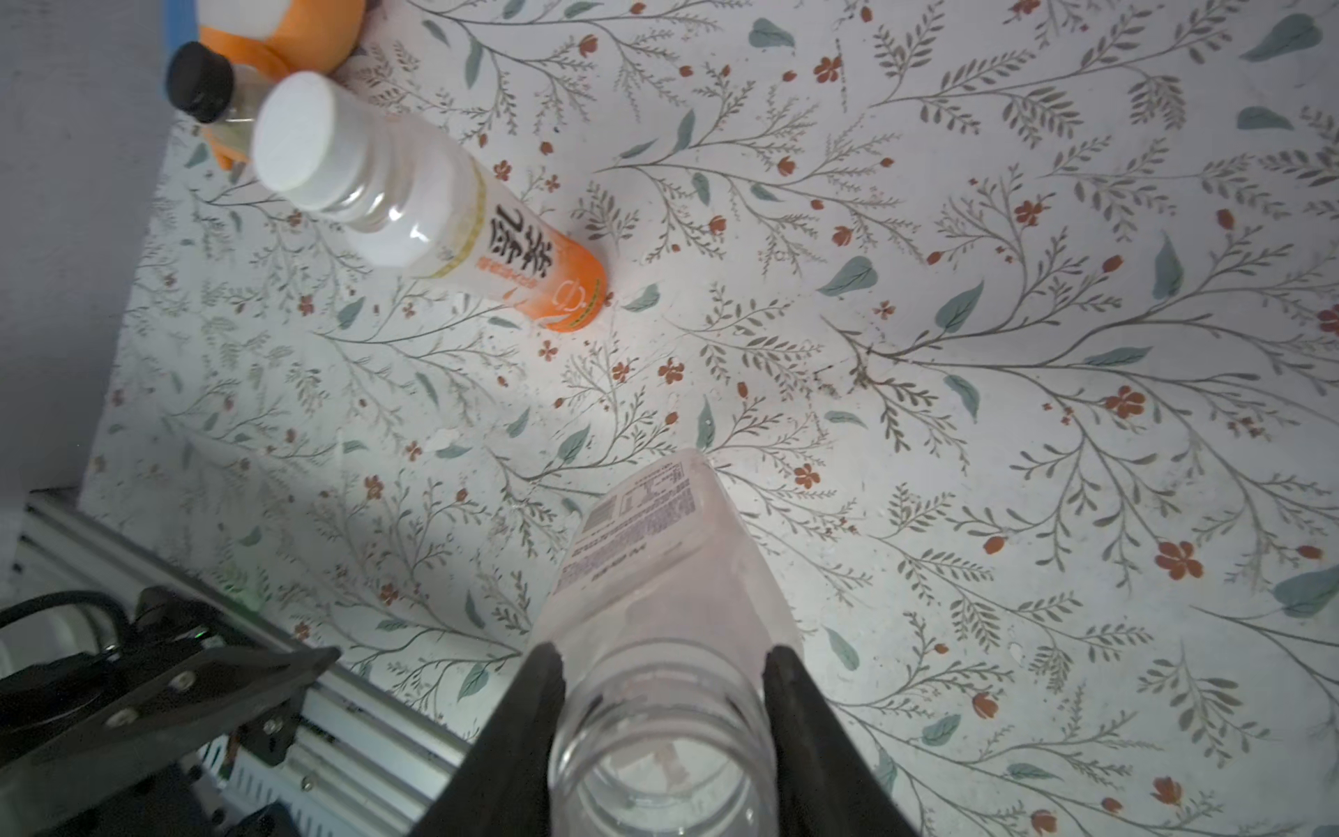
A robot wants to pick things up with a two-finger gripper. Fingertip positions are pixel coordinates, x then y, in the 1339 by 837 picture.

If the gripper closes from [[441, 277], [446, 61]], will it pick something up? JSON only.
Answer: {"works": false, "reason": "slips"}

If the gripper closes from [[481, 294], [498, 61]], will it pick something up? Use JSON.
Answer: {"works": false, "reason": "misses"}

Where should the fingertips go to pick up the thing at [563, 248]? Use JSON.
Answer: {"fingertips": [[345, 264], [424, 95]]}

